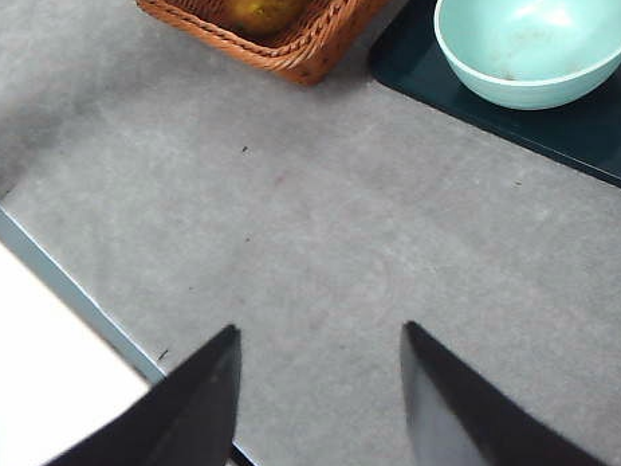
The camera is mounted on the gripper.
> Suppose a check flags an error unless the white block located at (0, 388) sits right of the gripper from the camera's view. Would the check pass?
No.
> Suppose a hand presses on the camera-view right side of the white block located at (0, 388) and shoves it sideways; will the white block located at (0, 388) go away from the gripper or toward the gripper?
Away from the gripper.
